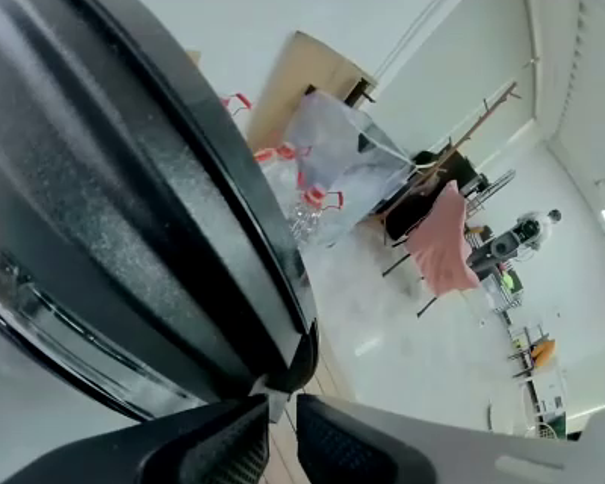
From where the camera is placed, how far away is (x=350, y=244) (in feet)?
5.939

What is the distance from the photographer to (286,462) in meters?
0.534

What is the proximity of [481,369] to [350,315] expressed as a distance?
206.4cm

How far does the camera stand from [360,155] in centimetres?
91.7

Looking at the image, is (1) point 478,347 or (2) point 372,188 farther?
(1) point 478,347

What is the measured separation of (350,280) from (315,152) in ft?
2.976

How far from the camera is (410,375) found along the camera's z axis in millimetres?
1397

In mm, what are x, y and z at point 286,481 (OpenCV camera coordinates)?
(-34, 765, 487)

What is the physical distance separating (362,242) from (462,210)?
0.794 meters

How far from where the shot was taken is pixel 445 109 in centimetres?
196.6

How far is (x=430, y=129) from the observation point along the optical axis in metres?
2.173

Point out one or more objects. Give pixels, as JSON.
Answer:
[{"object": "door", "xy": [96, 209]}]

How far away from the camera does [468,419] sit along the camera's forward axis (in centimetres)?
147.0

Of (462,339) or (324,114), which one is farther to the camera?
(462,339)

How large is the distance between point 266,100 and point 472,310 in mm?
3219

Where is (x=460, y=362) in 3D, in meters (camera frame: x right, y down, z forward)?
(1.603, 1.110, 1.834)

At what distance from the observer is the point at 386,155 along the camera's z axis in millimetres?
988

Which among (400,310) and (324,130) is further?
(400,310)
